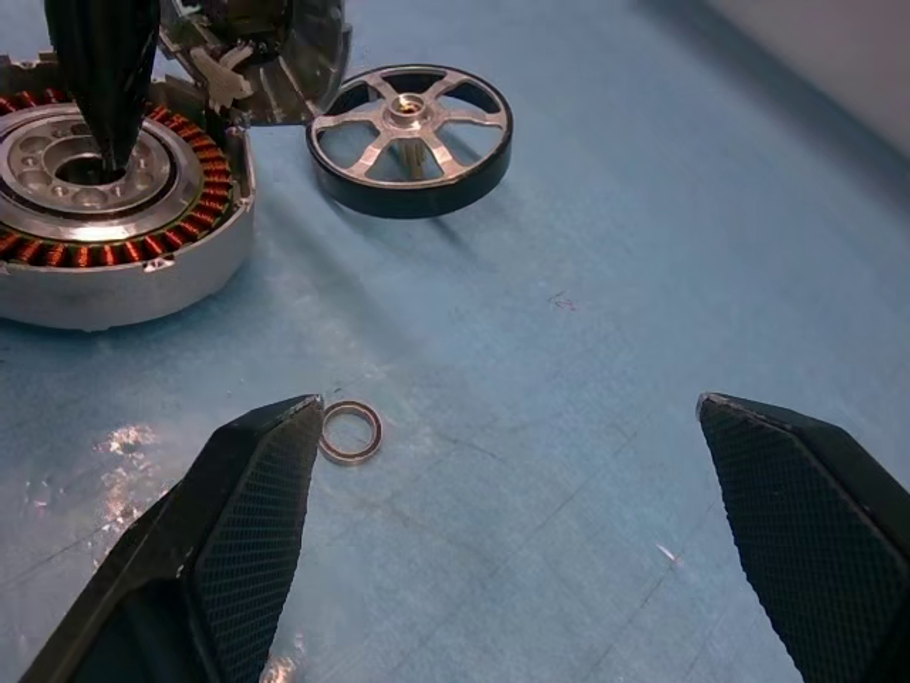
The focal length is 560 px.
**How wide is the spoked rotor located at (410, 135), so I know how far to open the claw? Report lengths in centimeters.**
8.2 centimeters.

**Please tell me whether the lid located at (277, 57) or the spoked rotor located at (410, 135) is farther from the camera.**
The spoked rotor.

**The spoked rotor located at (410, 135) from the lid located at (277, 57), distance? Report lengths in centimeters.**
6.7 centimeters.

